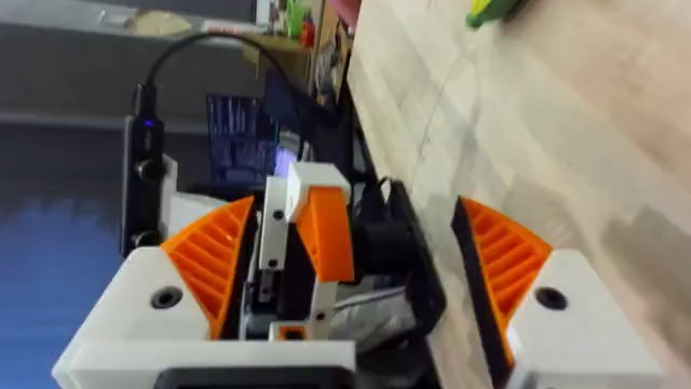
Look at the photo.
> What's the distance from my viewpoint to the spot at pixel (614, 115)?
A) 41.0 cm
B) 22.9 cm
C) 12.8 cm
B)
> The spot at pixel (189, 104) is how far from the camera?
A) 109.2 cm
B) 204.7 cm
B)
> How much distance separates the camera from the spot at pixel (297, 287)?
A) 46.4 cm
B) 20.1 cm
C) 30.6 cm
C)
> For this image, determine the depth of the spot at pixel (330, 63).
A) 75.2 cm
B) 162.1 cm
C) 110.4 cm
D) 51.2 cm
C)
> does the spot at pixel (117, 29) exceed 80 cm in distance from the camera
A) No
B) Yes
B)
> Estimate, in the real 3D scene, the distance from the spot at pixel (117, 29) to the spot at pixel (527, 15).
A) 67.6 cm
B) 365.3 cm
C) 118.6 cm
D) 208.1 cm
D)
